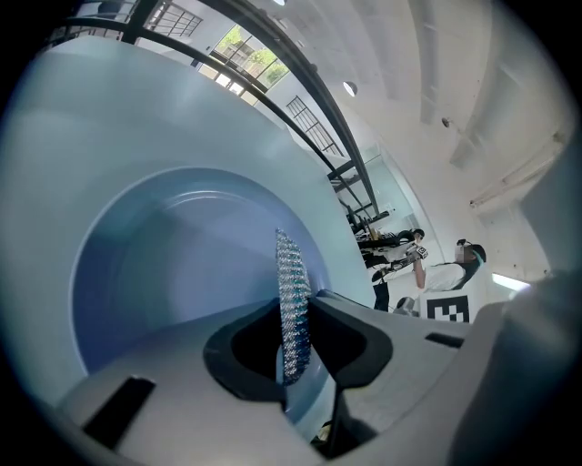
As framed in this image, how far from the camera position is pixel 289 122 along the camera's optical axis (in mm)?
604

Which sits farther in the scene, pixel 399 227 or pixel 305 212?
pixel 399 227

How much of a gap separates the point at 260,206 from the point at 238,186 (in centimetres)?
3.9

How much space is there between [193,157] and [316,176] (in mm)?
543

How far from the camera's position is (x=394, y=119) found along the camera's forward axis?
278.5cm

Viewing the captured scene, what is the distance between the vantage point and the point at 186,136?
14.5 cm

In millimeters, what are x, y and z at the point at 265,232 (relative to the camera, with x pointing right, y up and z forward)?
(-35, -1, 174)

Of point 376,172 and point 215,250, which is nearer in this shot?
point 215,250

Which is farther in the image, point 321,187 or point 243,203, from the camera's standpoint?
point 321,187

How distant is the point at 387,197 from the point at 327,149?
2.695 meters

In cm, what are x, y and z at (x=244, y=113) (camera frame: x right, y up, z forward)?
(-14.0, 34.5, 31.4)

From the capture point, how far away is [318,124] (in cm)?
442.6

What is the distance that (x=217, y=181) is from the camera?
0.125 meters

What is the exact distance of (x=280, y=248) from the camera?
0.101m

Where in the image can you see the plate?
[174, 264]

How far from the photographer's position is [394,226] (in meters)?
4.165

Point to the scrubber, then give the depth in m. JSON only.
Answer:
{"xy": [292, 299], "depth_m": 0.086}

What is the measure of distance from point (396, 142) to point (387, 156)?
53.6cm

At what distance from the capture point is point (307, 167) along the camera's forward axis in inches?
21.82
